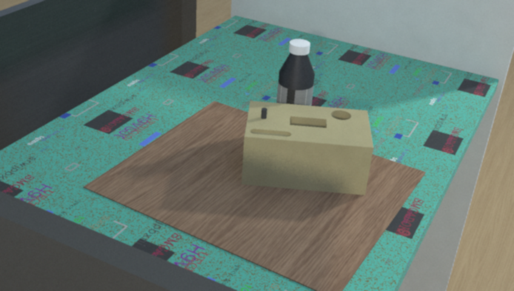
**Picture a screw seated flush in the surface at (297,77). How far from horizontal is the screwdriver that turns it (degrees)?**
about 23 deg

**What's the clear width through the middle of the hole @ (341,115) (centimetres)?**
about 3 cm

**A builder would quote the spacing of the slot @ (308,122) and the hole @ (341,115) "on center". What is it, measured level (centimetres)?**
about 6 cm

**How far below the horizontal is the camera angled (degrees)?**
about 31 deg

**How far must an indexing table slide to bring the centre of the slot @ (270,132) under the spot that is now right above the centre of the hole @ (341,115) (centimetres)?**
about 12 cm

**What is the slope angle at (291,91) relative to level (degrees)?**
about 90 deg

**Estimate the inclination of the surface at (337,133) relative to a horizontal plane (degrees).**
about 0 deg

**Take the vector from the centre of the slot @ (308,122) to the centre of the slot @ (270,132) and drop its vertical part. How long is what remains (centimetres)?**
about 6 cm

